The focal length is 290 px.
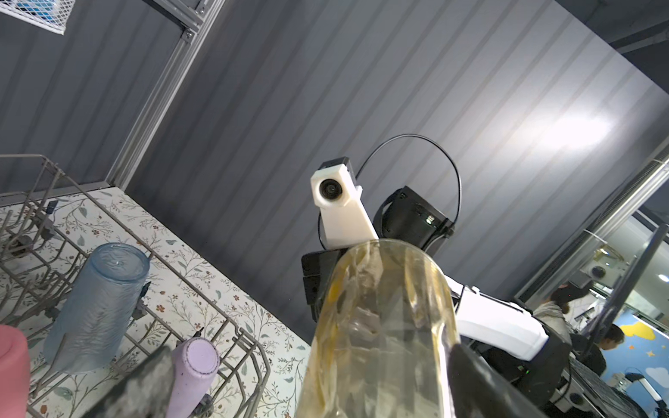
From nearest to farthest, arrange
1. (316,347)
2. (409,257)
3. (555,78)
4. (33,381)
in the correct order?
(316,347), (409,257), (33,381), (555,78)

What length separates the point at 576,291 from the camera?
2.504 ft

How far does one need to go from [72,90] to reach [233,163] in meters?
0.346

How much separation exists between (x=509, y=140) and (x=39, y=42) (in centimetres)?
91.3

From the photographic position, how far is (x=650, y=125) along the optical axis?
678 millimetres

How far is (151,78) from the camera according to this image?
2.168 feet

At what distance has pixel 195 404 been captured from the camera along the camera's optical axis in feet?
1.191

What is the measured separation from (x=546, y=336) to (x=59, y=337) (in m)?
0.637

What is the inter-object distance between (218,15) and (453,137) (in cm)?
63.2

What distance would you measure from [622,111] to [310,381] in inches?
34.48

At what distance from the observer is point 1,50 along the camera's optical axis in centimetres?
36.9

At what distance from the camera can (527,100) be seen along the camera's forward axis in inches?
26.64

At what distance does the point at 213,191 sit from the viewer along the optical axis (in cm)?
76.0

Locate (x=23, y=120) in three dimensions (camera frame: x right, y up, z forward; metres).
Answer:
(-0.542, 0.144, 0.452)

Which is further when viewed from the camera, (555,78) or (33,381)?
(555,78)

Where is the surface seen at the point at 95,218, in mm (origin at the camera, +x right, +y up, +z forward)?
(-532, -19, 600)

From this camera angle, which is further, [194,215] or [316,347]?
[194,215]

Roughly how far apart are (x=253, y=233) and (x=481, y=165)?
1.938 ft

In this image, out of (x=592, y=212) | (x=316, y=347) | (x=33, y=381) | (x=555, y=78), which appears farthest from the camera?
(x=592, y=212)

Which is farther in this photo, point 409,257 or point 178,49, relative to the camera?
point 178,49

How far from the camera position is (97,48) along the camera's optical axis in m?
0.492

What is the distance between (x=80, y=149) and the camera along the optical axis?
599 millimetres

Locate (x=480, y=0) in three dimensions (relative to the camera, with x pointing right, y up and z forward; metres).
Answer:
(0.313, 0.423, 0.638)
